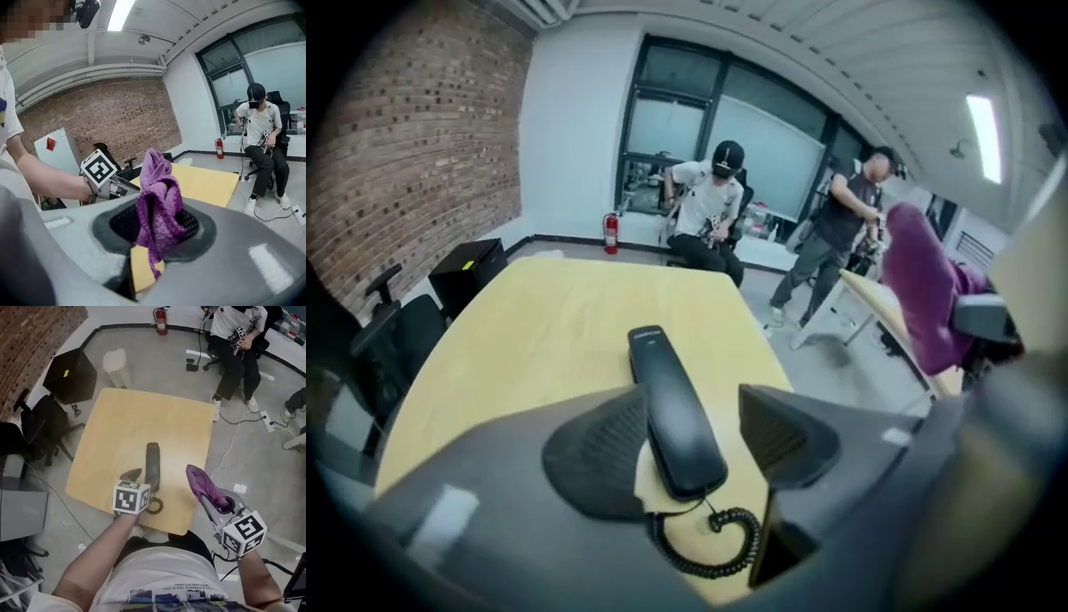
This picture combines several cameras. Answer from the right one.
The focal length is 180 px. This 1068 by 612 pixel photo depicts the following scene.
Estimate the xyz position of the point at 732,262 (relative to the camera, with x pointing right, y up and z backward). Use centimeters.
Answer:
(30.8, 25.2, -123.9)

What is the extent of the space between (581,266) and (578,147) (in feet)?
6.25

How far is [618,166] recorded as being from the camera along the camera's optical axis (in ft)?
5.65

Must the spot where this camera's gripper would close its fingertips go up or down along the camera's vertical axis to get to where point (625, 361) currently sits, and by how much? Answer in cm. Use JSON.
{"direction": "down", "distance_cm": 3.5}

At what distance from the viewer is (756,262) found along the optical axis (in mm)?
2519

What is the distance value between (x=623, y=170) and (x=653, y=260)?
46.88 inches

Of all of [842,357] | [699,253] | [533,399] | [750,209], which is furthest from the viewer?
[750,209]

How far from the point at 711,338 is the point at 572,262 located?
0.40 meters

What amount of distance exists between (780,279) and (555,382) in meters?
2.78

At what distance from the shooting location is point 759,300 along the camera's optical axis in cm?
186.5

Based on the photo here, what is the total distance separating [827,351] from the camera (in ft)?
4.71

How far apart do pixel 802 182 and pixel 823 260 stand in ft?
5.43

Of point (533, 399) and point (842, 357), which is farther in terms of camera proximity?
point (842, 357)

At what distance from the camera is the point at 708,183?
42.14 inches

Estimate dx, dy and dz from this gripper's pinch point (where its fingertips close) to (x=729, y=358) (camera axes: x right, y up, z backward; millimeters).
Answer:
(57, -44, -163)

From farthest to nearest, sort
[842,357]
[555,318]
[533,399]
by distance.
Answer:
[842,357], [555,318], [533,399]

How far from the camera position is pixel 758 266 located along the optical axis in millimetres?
2536

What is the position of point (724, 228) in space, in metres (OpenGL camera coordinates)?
(0.258, 0.500, -1.215)

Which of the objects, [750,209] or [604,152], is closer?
[604,152]

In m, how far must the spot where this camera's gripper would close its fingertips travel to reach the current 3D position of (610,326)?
0.22

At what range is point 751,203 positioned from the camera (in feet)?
6.97

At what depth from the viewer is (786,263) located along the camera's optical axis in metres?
2.58

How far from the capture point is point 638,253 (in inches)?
83.46

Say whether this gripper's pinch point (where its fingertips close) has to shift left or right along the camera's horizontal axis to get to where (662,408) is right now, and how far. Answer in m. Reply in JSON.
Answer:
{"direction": "left", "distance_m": 0.030}

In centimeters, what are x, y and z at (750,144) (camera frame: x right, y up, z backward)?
(75.9, 186.8, -171.5)

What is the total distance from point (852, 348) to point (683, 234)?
2.13 metres

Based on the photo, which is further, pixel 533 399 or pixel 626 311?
pixel 626 311
